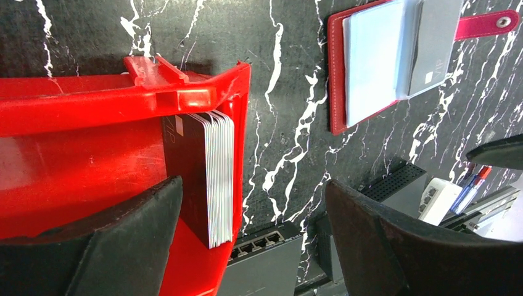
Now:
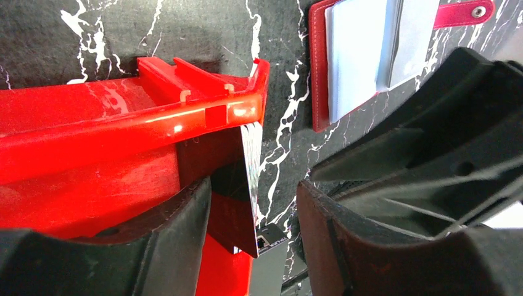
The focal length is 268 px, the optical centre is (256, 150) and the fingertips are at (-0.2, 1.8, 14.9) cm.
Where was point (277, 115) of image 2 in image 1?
[296, 115]
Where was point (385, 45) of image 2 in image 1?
[403, 53]
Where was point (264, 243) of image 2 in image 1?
[279, 238]
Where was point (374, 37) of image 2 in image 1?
[392, 46]
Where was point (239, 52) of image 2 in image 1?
[262, 55]
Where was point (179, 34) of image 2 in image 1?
[211, 38]
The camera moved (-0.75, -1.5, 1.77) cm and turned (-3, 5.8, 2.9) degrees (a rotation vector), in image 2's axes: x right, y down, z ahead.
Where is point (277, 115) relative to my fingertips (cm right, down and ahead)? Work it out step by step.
In image 1: (296, 115)
Lens distortion: small
Without the rotation = (296, 115) rotated by (3, -5.8, -2.9) degrees = (267, 100)
Shift in y = 100 - 115 = -15 px
Pixels from centre = 100 - 150 = -50 px
Depth = (focal length * move down - pixels from centre * move ahead) / shift = (268 * (-1.5) - (-50) * 1.77) / (-15) = (-402 - (-88.5)) / (-15) = -313.5 / (-15) = 20.9 cm
Right of the camera = (x - centre x) * depth / focal length = (277 - 256) * 20.9 / 268 = 1.6 cm
Down from the camera = (y - centre y) * depth / focal length = (115 - 150) * 20.9 / 268 = -2.7 cm
Offset = (right, down, depth) - fingertips = (1.6, -2.7, 20.9) - (-0.2, 1.8, 14.9) = (1.8, -4.5, 6.0) cm
Is that point where the fingertips would close? no
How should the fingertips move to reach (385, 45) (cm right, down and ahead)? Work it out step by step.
In image 1: (403, 53)
Lens distortion: small
Without the rotation = (403, 53) rotated by (3, -5.8, -2.9) degrees = (367, 35)
Shift in x = 367 - 385 = -18 px
Pixels from centre = 367 - 256 = 111 px
Depth = (focal length * move right - pixels from centre * move ahead) / shift = (268 * (-0.75) - 111 * 1.77) / (-18) = (-201 - 196.47) / (-18) = -397.47 / (-18) = 22.1 cm
Right of the camera ~ 10.7 cm
Down from the camera ~ -8.8 cm
Offset = (right, down, depth) - fingertips = (10.7, -8.8, 22.1) - (-0.2, 1.8, 14.9) = (10.9, -10.6, 7.2) cm
Is that point where the fingertips would close? no
